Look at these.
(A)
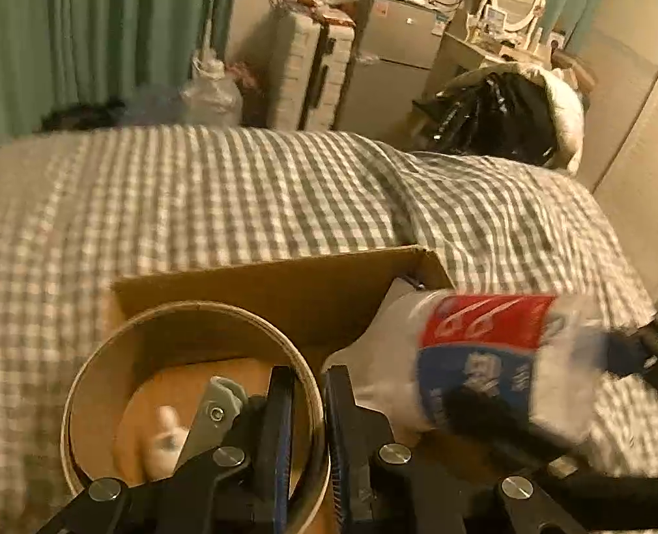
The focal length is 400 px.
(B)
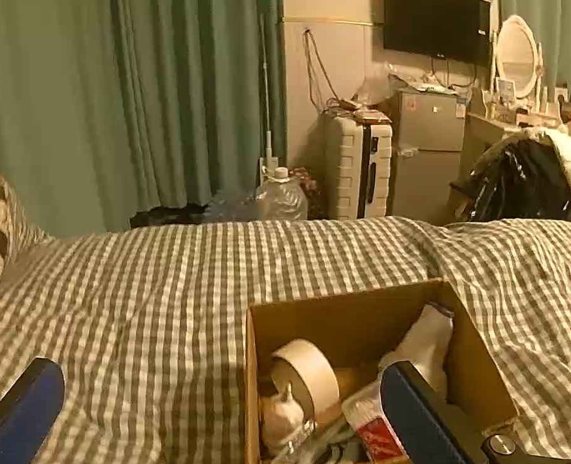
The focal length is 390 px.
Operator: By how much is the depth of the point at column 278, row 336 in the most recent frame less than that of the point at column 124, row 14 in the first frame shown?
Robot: 108.5 centimeters
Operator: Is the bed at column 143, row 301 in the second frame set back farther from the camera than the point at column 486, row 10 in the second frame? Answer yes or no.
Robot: No
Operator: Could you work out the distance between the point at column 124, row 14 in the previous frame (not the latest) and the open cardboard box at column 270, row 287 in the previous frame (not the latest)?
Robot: Approximately 199.0 centimeters
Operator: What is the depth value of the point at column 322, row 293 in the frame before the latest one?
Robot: Approximately 27.9 centimeters
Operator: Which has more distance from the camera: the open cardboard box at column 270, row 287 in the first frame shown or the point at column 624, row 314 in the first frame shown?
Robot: The point at column 624, row 314 in the first frame shown
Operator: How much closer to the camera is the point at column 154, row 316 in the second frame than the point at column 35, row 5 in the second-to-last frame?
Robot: 64.1 centimeters
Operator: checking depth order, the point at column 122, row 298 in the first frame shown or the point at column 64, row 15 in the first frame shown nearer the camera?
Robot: The point at column 122, row 298 in the first frame shown
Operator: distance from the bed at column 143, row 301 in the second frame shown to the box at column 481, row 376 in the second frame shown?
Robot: Approximately 43.2 centimeters
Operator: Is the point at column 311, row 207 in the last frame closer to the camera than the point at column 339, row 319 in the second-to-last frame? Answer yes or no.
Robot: No
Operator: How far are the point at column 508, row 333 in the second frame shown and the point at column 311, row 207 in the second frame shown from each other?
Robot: Approximately 167.7 centimeters
